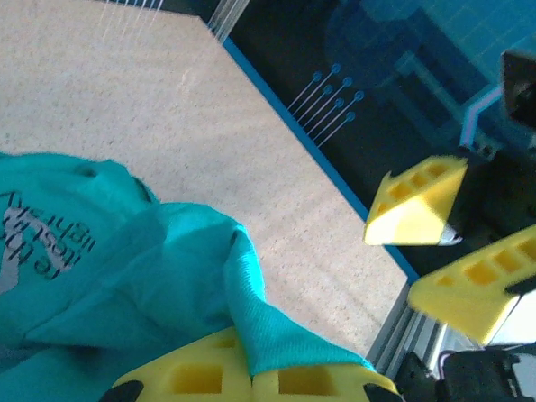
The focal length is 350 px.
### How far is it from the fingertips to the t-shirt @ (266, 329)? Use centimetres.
2.0 centimetres.

